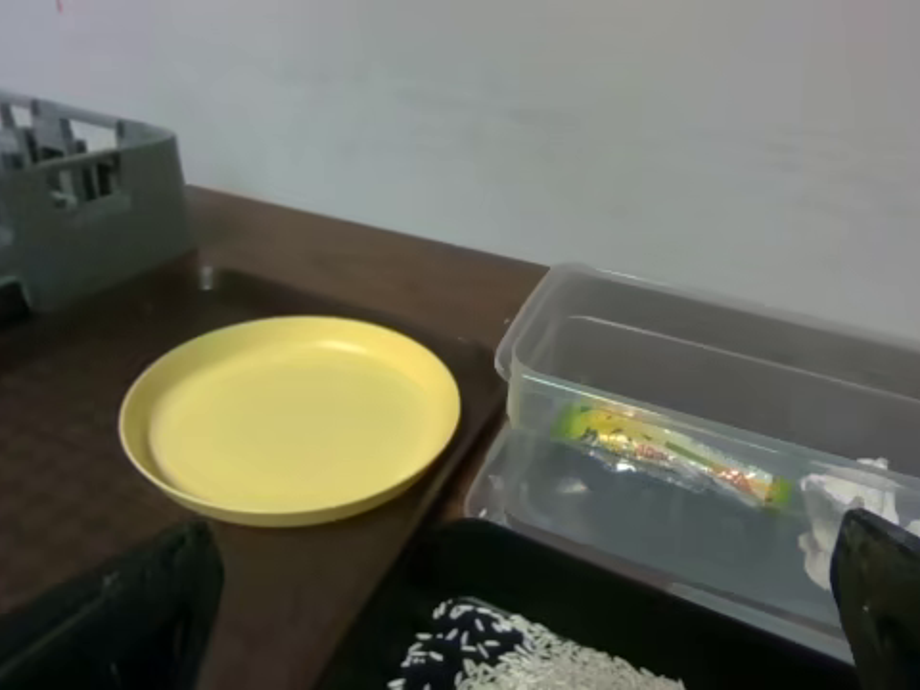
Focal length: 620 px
Compute the distance along the gripper's forward axis from the finger tips to the yellow plate at pixel x=292, y=414. Give it in cm. -> 25.0 cm
In the photo, does the yellow plate at pixel x=292, y=414 appear to the left of the hand? -> Yes
